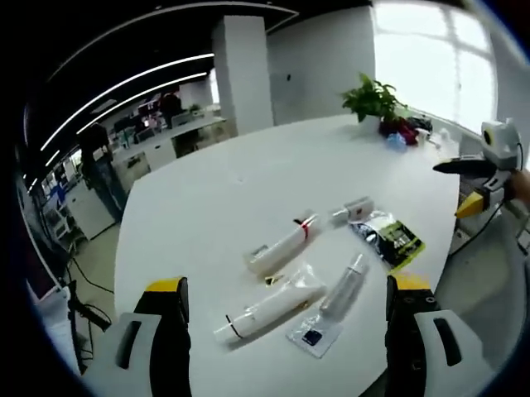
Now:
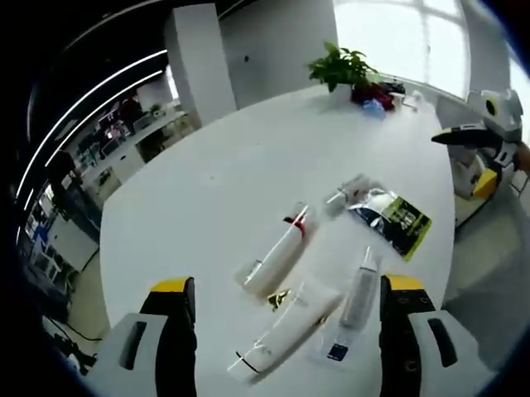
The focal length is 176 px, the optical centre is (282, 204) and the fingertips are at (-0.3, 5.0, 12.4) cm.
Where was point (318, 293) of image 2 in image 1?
[307, 282]
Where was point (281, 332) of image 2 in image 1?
[268, 305]
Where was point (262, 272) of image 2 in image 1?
[265, 258]
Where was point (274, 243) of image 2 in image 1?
[281, 237]
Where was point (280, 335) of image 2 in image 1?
[267, 307]
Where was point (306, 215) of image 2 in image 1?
[313, 221]
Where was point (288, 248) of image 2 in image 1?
[292, 243]
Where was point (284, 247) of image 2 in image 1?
[289, 242]
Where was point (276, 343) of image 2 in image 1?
[262, 313]
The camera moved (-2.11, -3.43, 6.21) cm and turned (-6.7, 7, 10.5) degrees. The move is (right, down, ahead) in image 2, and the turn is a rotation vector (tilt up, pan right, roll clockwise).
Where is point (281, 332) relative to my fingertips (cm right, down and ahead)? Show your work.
In image 1: (268, 305)
Lens distortion: too large to triangulate
Estimated depth ≈ 16.9 cm
Right of the camera ≈ -0.2 cm
Down from the camera ≈ 15.4 cm
Offset = (right, down, depth) − fingertips = (-0.2, 15.4, 16.9) − (-0.3, 5.0, 12.4) = (0.1, 10.4, 4.5) cm
Would the fingertips close on that exact spot? no
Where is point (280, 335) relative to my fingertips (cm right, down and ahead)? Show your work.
In image 1: (267, 307)
Lens distortion: too large to triangulate
Estimated depth ≈ 16.7 cm
Right of the camera ≈ -0.3 cm
Down from the camera ≈ 15.7 cm
Offset = (right, down, depth) − fingertips = (-0.3, 15.7, 16.7) − (-0.3, 5.0, 12.4) = (0.0, 10.7, 4.3) cm
Would the fingertips close on that exact spot? no
